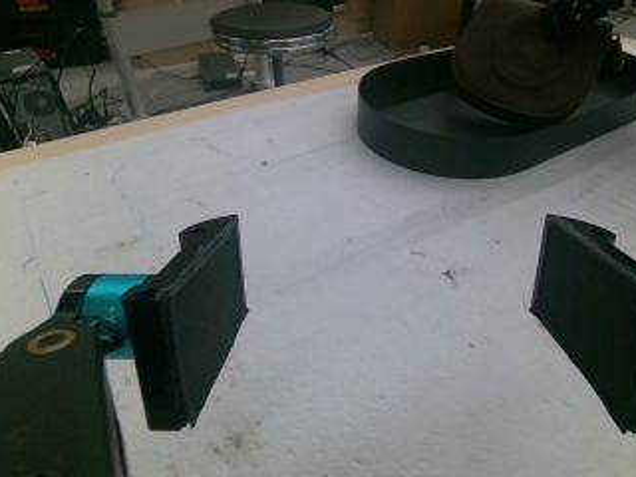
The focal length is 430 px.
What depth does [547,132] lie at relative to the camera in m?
0.281

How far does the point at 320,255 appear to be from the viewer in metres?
0.233

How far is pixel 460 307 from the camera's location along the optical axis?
0.201 metres

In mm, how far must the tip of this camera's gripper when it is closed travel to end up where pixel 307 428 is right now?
82

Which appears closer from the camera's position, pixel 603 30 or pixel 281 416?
pixel 281 416

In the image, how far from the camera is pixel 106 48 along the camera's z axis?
89.50 inches

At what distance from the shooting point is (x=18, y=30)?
2.091 meters

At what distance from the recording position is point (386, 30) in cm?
253.1

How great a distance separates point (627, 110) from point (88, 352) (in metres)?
0.407

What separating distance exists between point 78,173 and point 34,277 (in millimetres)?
101

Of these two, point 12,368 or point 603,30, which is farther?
point 603,30

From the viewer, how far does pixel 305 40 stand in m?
1.034

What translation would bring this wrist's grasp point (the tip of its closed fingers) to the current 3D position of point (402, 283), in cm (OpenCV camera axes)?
(2.4, 1.5, 10.2)

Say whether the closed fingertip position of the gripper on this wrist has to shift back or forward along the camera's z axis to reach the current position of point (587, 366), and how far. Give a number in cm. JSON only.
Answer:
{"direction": "back", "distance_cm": 3.0}

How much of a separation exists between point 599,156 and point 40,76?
4.892 feet

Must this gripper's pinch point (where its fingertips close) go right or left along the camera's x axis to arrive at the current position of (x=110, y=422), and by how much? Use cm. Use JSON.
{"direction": "left", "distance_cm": 4.4}

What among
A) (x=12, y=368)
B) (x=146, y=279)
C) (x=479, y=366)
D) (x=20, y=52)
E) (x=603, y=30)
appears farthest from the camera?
(x=20, y=52)

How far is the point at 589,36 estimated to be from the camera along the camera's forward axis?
0.951ft

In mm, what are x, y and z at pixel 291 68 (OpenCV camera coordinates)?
(-133, -869, 2221)

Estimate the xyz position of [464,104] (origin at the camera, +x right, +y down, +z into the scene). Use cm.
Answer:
(13.2, -12.1, 38.0)

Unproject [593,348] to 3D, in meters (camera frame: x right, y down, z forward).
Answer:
(0.054, 0.022, 0.081)

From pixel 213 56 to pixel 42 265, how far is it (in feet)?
7.354

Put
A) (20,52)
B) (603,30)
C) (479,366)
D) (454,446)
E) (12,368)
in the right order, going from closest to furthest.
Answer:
(12,368) → (454,446) → (479,366) → (603,30) → (20,52)

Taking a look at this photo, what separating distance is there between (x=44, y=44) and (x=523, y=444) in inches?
104.30

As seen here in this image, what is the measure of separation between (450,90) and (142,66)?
2.257m

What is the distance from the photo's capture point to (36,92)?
1.328 m

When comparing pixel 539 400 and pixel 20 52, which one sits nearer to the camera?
pixel 539 400
